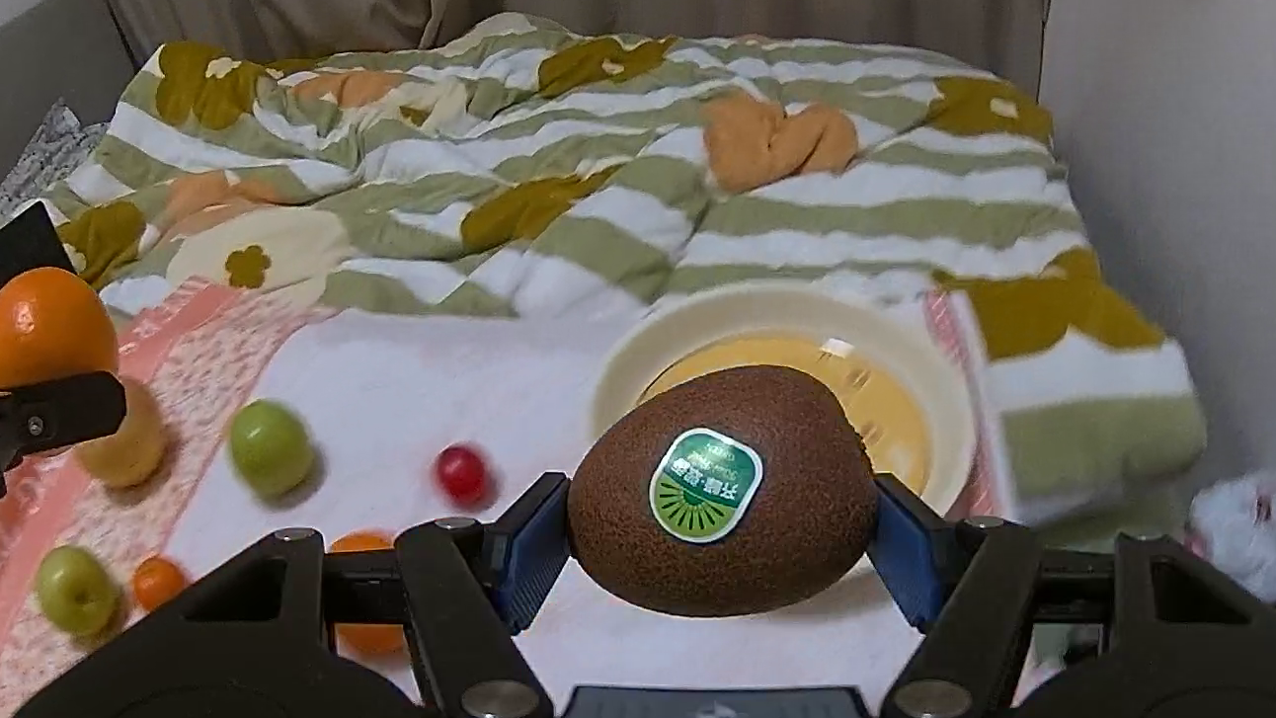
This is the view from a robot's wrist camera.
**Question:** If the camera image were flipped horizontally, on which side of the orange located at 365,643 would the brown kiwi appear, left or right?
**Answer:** left

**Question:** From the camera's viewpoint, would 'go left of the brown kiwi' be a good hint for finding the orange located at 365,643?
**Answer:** yes

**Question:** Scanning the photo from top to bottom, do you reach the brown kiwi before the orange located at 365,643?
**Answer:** yes

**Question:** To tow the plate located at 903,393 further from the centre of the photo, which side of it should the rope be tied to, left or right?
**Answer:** right

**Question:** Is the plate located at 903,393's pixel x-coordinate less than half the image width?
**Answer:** no

